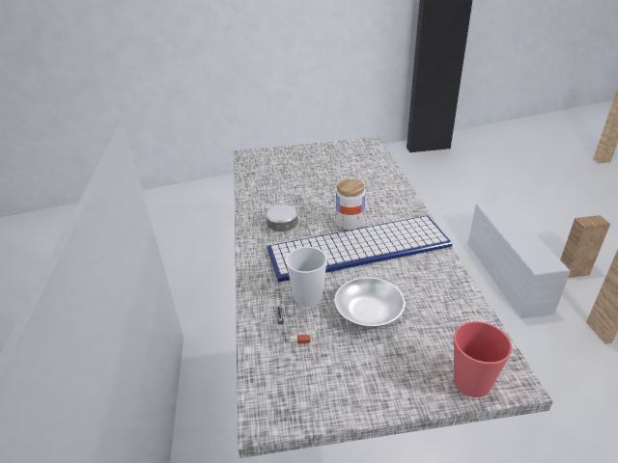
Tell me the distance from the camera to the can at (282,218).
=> approximately 120.2cm
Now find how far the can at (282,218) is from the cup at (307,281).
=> approximately 31.1cm
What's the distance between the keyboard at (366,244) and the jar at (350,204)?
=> approximately 10.8cm
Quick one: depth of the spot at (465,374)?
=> approximately 76.0cm
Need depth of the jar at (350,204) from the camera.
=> approximately 115.4cm
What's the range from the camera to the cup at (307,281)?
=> approximately 92.8cm
